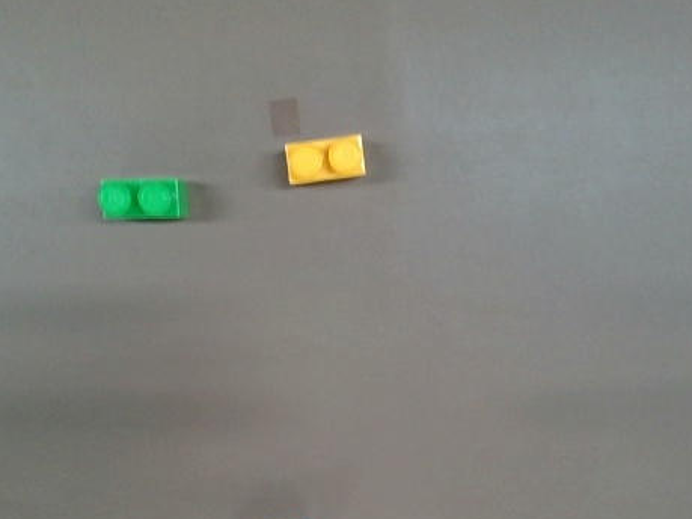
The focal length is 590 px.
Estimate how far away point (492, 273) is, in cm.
52.7
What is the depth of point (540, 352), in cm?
54.2
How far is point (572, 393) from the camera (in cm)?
55.1
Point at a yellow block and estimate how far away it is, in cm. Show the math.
Location: (320, 160)
Edges: (286, 165), (364, 154)
Apparent span = √((364 - 286)² + (165 - 154)²) = 79 px
Actual span ≈ 6.2 cm
Depth = focal length × actual span / apparent span = 590 × 6.2 / 79 = 46.3 cm
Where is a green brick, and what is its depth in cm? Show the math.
Location: (122, 198)
Edges: (98, 199), (187, 199)
Apparent span = 187 - 98 = 89 px
Actual span ≈ 7.0 cm
Depth = focal length × actual span / apparent span = 590 × 7.0 / 89 = 46.4 cm
